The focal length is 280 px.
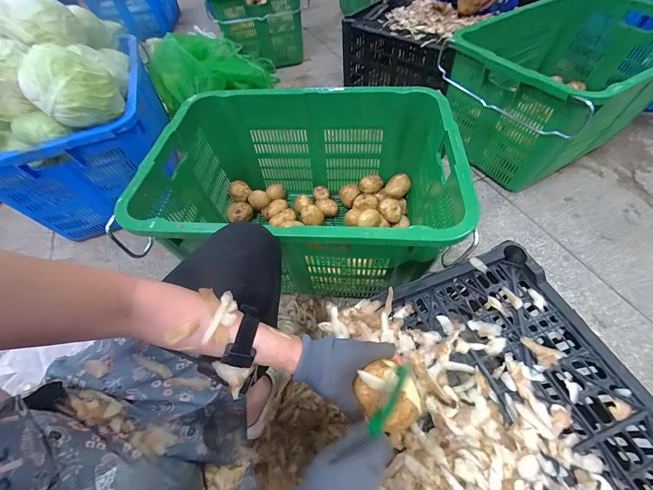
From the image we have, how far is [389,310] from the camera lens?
17.93 inches

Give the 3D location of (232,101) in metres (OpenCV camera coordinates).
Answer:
(-0.270, -0.415, 0.792)

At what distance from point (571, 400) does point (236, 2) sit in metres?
1.944

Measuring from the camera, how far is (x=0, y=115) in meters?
0.677

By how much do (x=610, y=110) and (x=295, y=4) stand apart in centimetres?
177.3

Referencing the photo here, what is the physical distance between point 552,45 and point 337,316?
152.7 cm

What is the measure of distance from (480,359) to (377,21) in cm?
153.1

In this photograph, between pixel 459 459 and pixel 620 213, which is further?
pixel 620 213

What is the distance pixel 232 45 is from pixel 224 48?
0.308 feet

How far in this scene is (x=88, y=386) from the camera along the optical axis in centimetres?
33.4

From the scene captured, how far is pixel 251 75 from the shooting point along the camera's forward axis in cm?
146.3

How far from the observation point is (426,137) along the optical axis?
2.550ft

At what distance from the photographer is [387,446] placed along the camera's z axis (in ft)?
0.914

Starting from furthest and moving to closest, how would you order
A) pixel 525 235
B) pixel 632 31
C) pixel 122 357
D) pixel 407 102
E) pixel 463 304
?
pixel 632 31 → pixel 525 235 → pixel 407 102 → pixel 463 304 → pixel 122 357

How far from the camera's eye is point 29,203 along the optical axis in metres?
0.800

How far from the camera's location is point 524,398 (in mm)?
385

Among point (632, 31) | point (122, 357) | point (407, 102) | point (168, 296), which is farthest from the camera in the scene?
point (632, 31)

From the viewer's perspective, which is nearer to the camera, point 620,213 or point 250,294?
point 250,294

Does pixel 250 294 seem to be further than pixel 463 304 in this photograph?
No

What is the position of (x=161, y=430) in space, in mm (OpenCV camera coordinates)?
(-207, 232, 346)

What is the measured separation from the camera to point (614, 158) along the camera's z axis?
104.4cm

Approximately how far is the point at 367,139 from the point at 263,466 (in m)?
0.871

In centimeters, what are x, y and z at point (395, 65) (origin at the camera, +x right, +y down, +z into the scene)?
(32.5, -84.3, 129.0)
